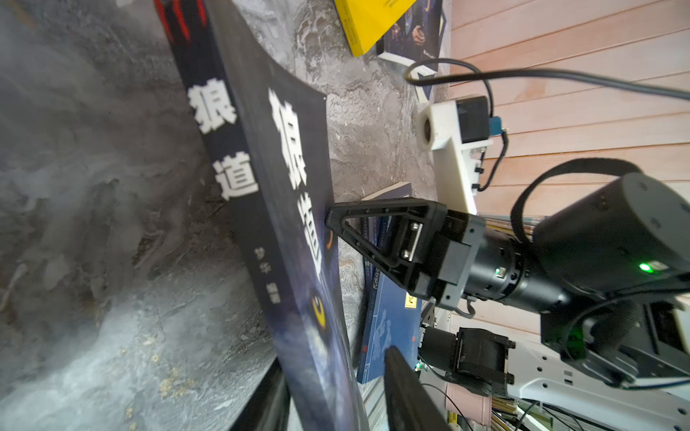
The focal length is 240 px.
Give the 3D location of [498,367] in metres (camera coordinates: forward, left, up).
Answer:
(0.367, -0.244, -0.210)

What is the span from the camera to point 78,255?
0.096 metres

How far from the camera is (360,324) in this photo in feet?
0.923

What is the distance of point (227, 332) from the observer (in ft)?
0.484

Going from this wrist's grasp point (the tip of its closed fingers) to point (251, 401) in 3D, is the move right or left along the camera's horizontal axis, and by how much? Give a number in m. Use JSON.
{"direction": "left", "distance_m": 0.025}

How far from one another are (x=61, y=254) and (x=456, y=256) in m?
0.198

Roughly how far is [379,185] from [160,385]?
257 millimetres

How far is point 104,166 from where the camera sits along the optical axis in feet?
0.330

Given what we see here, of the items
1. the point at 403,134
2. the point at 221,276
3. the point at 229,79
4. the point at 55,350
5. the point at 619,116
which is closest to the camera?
the point at 229,79

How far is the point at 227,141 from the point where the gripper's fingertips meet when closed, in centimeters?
8.3

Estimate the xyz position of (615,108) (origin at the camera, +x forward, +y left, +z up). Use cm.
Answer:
(47.8, -54.9, 20.8)

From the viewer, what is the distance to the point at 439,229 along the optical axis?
0.177 metres

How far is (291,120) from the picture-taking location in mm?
108

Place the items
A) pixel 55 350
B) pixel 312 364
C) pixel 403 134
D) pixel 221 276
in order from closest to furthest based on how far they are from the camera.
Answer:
pixel 312 364, pixel 55 350, pixel 221 276, pixel 403 134

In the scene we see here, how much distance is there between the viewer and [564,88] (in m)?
0.514

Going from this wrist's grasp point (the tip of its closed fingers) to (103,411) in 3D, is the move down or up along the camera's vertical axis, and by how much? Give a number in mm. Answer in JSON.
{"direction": "down", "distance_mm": 27}

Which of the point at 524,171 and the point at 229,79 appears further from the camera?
the point at 524,171

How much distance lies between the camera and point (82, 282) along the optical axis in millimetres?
97

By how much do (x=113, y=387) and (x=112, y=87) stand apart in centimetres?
12.2

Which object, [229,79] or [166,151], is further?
[166,151]

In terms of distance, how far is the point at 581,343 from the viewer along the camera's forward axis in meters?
0.176

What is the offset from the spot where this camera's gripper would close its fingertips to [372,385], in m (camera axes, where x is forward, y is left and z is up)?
(0.219, -0.043, -0.151)

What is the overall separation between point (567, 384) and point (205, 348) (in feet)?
1.446

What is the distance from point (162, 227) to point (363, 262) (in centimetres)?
19.9

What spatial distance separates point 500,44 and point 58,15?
2.419 feet

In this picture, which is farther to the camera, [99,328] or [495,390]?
[495,390]

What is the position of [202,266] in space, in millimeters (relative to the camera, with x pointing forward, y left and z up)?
(134, 76, -24)
